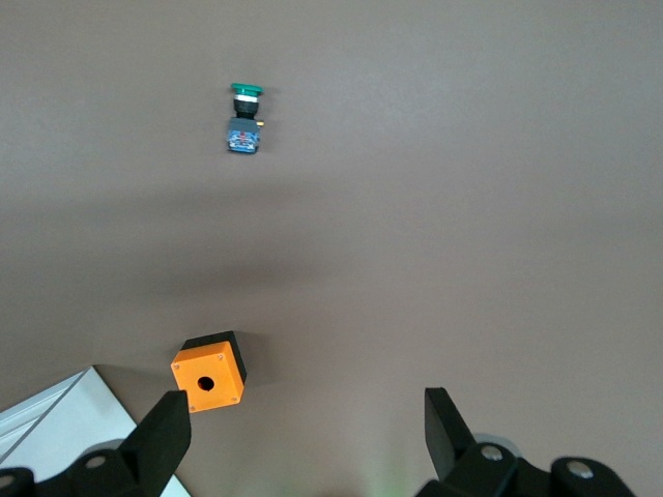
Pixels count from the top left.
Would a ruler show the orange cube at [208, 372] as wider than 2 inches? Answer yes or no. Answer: Yes
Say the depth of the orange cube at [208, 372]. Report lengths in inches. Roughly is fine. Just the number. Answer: 20
